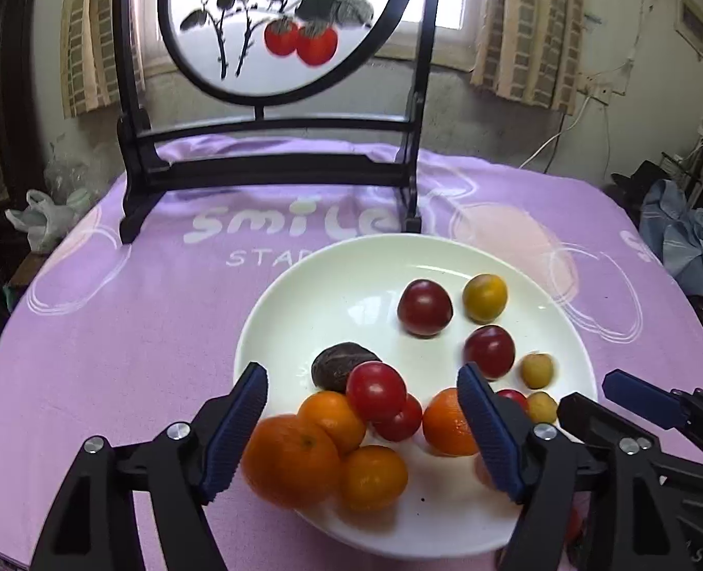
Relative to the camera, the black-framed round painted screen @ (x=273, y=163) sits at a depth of 346 millimeters.
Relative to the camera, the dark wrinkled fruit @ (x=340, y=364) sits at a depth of 183 millimeters.
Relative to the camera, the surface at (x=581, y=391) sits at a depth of 181 millimeters.
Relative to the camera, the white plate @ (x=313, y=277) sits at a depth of 252 millimeters.
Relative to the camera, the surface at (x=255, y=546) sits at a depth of 131 millimeters.
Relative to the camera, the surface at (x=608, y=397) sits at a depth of 128 millimeters.
